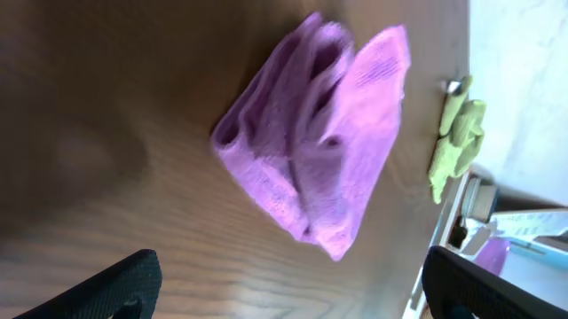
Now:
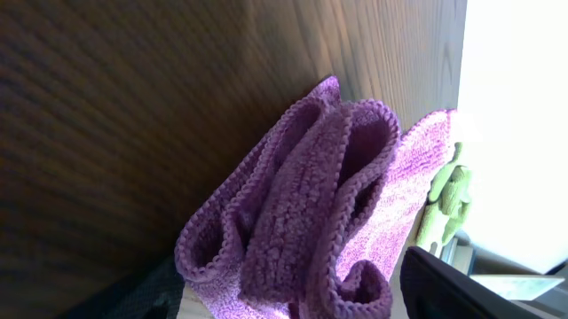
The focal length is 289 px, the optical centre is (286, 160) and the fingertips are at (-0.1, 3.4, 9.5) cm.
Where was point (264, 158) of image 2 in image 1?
[261, 76]
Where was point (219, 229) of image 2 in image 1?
[235, 122]
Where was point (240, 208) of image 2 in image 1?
[250, 111]
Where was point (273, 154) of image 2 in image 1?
[268, 73]
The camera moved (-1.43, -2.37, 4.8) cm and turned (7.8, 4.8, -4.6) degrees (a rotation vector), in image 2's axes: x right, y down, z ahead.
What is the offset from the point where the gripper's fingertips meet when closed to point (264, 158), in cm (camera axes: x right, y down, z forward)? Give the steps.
Same point in image 1: (261, 76)
Lens distortion: small
Without the rotation = (261, 76) rotated by (-7.8, -4.8, 4.6) degrees = (243, 114)
Shift in y = 114 - 158 = -44 px
Pixels from centre = 114 - 160 = -46 px
Depth = (focal length * move down - pixels from centre * move ahead) / shift = (289 * (-2.37) - (-46) * 4.8) / (-44) = (-684.93 - (-220.8)) / (-44) = -464.13 / (-44) = 10.5 cm
Right of the camera = (x - centre x) * depth / focal length = (264 - 286) * 10.5 / 289 = -0.8 cm
Down from the camera = (y - centre y) * depth / focal length = (158 - 160) * 10.5 / 289 = -0.1 cm
From the fingertips = (right, down, depth) - fingertips = (-0.8, -0.1, 10.5) - (-0.1, 3.4, 9.5) = (-0.7, -3.5, 1.0) cm
Between the fingers? no
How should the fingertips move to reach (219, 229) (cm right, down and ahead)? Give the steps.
Same point in image 1: (235, 122)
Lens distortion: small
Without the rotation = (235, 122) rotated by (-7.8, -4.8, 4.6) degrees = (212, 156)
Shift in y = 156 - 229 = -73 px
Pixels from centre = 156 - 160 = -4 px
Depth = (focal length * move down - pixels from centre * move ahead) / shift = (289 * (-2.37) - (-4) * 4.8) / (-73) = (-684.93 - (-19.2)) / (-73) = -665.73 / (-73) = 9.1 cm
Right of the camera = (x - centre x) * depth / focal length = (219 - 286) * 9.1 / 289 = -2.1 cm
Down from the camera = (y - centre y) * depth / focal length = (229 - 160) * 9.1 / 289 = 2.2 cm
From the fingertips = (right, down, depth) - fingertips = (-2.1, 2.2, 9.1) - (-0.1, 3.4, 9.5) = (-2.0, -1.2, -0.4) cm
Between the fingers? maybe
